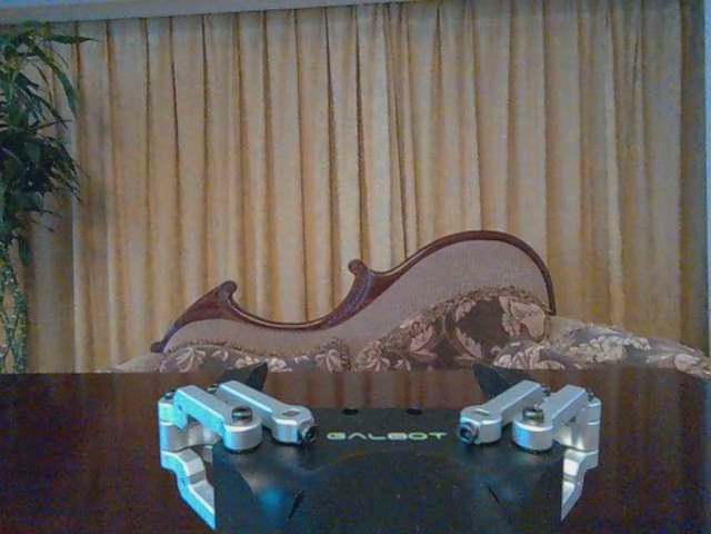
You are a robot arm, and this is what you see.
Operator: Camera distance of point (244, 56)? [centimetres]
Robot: Close to 239.9 centimetres.
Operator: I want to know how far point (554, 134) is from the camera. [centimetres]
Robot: 233.2 centimetres, roughly.
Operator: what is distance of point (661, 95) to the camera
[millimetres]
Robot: Close to 2303 millimetres.
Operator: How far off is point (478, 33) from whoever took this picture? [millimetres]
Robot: It's about 2354 millimetres away.
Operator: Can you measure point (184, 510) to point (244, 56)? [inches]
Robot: roughly 99.8 inches
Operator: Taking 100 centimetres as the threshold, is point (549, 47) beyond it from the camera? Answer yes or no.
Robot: Yes.
